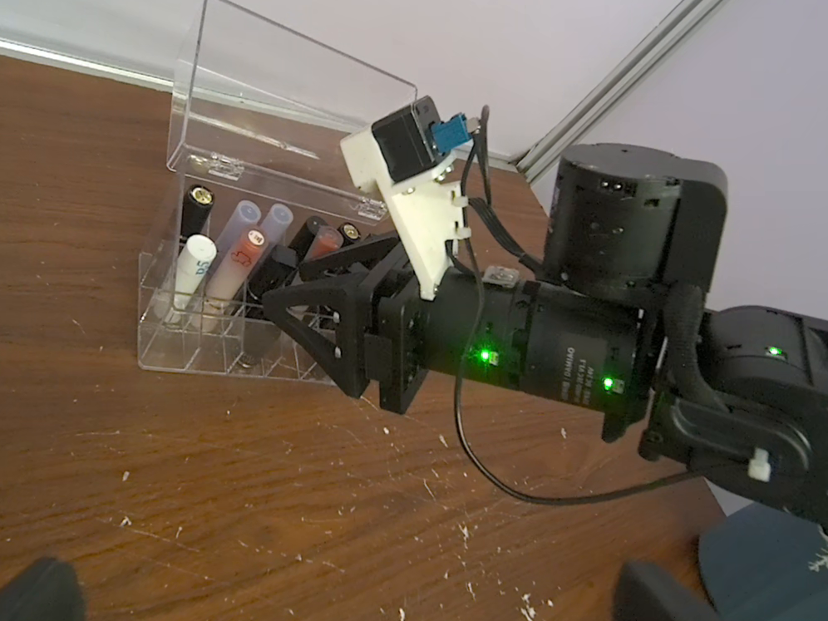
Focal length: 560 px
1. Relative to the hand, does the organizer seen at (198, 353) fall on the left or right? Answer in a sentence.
In the photo, the organizer seen at (198, 353) is found to the left of the gripper.
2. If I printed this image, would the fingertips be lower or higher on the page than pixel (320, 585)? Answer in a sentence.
The fingertips are higher in the image.
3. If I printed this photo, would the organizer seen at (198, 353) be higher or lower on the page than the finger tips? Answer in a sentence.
The organizer seen at (198, 353) is higher in the photo.
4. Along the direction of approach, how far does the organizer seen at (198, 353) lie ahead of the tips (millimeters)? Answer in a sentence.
Along the gripper's pointing direction, the organizer seen at (198, 353) lies ahead of the fingertips by 250 millimeters.
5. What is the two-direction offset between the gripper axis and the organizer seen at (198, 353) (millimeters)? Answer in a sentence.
In the gripper's own frame, pointing the fingers straight at the organizer seen at (198, 353) calls for a shift of 96 millimeters to the left and 141 millimeters down.
